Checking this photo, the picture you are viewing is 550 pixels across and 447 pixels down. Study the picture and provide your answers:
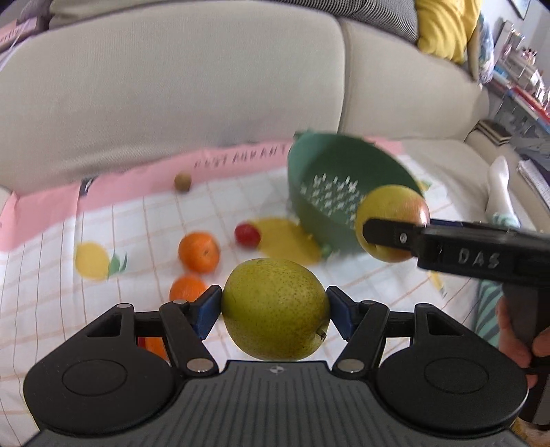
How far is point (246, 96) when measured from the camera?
42.4cm

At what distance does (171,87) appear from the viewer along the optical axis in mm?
357

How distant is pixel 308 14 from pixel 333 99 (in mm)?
205

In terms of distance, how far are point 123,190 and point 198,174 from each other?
0.12 m

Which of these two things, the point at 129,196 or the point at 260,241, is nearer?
the point at 260,241

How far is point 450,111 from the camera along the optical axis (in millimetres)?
690

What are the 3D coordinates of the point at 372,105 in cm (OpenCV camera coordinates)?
(23.6, -30.6, 55.1)

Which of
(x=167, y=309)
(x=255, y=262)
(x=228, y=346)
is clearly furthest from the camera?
(x=228, y=346)

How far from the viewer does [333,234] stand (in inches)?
10.96

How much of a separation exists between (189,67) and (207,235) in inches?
11.72

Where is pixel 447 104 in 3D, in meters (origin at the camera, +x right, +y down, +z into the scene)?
(0.589, -0.434, 0.662)

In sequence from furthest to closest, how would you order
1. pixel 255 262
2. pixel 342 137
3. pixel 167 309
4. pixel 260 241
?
pixel 342 137, pixel 260 241, pixel 255 262, pixel 167 309

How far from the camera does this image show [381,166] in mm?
375

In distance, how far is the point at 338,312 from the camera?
0.12 m

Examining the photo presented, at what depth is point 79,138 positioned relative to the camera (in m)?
0.32

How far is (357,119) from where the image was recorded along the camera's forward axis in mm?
561

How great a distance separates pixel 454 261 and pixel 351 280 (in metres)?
0.21

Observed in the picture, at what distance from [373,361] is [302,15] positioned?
0.58m

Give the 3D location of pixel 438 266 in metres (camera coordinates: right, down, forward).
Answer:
(0.081, 0.018, 0.109)

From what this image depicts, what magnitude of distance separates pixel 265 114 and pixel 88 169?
347 millimetres

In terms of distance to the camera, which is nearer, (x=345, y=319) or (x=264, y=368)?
(x=264, y=368)

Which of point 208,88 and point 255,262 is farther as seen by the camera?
point 208,88

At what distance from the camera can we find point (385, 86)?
536mm
